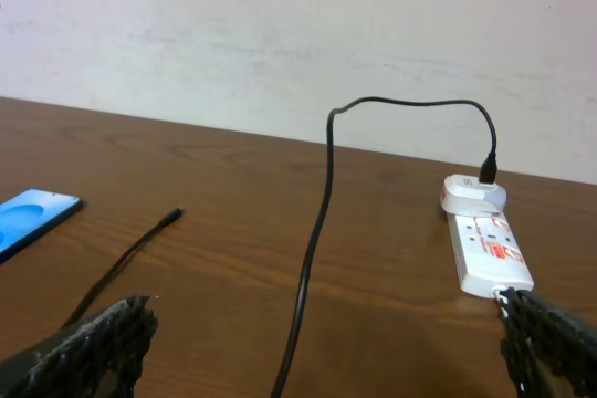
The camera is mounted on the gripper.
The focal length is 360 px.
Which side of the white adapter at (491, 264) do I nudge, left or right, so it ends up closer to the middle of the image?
Right.

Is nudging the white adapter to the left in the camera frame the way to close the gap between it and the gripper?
Yes.

